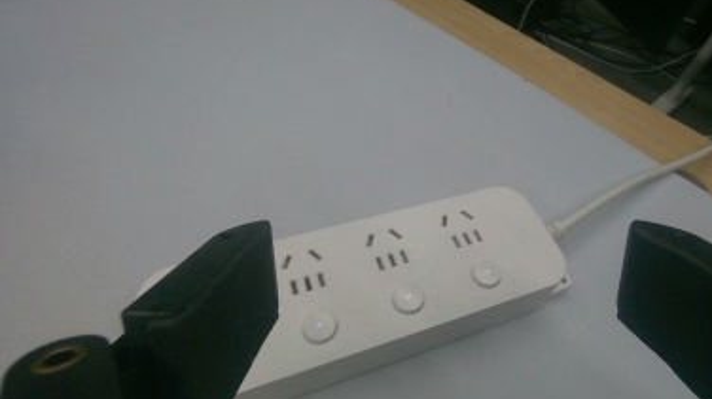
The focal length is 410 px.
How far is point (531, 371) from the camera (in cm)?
21.0
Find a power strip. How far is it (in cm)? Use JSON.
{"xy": [406, 278], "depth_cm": 19.8}
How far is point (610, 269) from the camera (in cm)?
25.2
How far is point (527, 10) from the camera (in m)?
1.73
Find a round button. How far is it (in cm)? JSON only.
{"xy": [319, 328], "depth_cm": 17.8}
